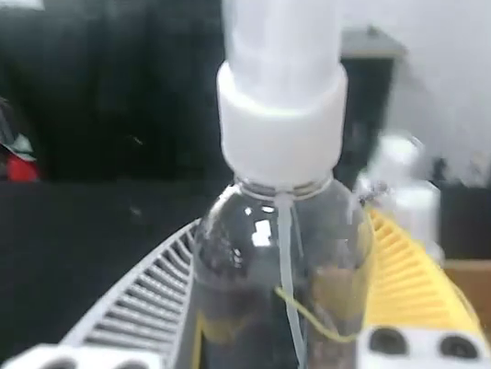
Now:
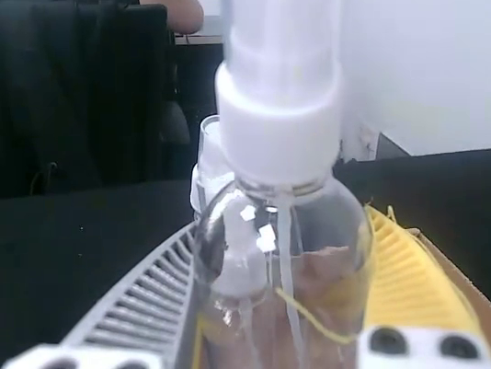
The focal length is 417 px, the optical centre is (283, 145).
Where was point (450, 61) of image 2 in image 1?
out of view
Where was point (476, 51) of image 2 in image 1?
out of view
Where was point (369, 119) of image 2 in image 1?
[485, 139]
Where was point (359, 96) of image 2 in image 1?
[475, 113]
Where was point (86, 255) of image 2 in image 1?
hidden
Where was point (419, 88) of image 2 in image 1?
out of view
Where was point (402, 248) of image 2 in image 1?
on the gripper
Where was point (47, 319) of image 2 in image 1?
hidden
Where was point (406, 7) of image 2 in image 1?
out of view
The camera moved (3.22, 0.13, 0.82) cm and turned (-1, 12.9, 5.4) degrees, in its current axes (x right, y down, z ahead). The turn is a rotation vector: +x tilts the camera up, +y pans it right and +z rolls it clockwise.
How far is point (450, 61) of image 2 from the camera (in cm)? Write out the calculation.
In image 1: out of view, so can't triangulate
Depth by eye ≈ 110.9 cm
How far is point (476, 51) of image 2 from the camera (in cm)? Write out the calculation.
In image 1: out of view, so can't triangulate
Depth by eye ≈ 101.1 cm
